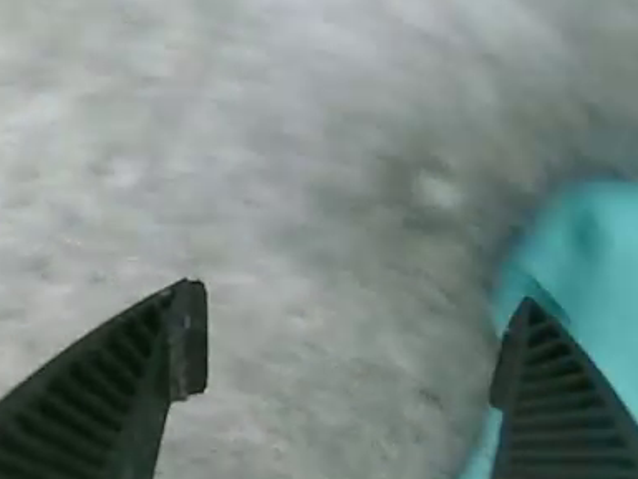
the surface at (130,100) or the surface at (365,454) farther away - the surface at (365,454)
3D dist the surface at (415,431) to the surface at (418,241) - 5 centimetres
depth to the surface at (305,154) - 16 centimetres
camera range to the surface at (418,241) - 17 centimetres
the surface at (352,464) depth estimate - 19 centimetres
closer to camera (the surface at (534,242) vs the surface at (415,431)) - the surface at (534,242)
spatial distance the surface at (534,242) to the surface at (352,464) - 7 centimetres
